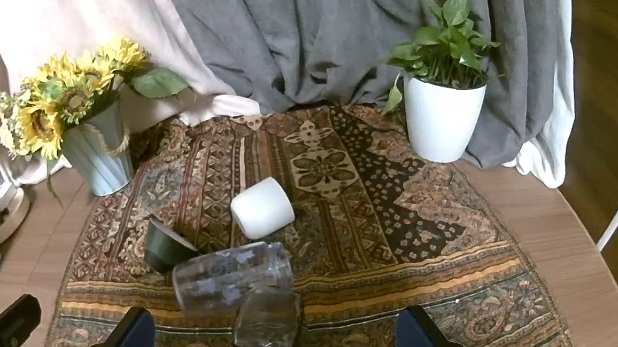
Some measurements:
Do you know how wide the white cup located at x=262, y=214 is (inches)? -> 2.9 in.
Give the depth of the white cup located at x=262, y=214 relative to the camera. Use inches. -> 16.2 in.
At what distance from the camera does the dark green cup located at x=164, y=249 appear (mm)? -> 392 mm.
